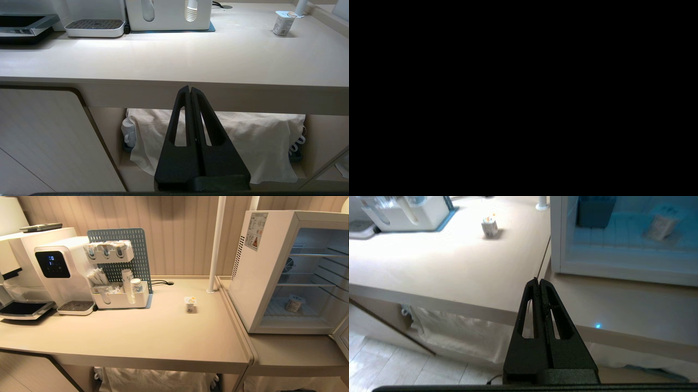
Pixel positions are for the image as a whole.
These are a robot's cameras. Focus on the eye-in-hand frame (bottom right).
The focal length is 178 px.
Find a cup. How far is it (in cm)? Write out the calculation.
Pixel: (489, 226)
Opposite edges: (487, 216), (491, 238)
Size in the image = sqrt((491 - 487)^2 + (238 - 216)^2) = 22 px
Actual size: about 7.0 cm
Distance = focal length * actual size / size in the image = 178 * 7.0 / 22 = 56.6 cm
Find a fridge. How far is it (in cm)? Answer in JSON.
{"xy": [556, 237], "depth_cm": 36.6}
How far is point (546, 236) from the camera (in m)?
0.57
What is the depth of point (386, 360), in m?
1.38
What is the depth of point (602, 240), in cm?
44.0
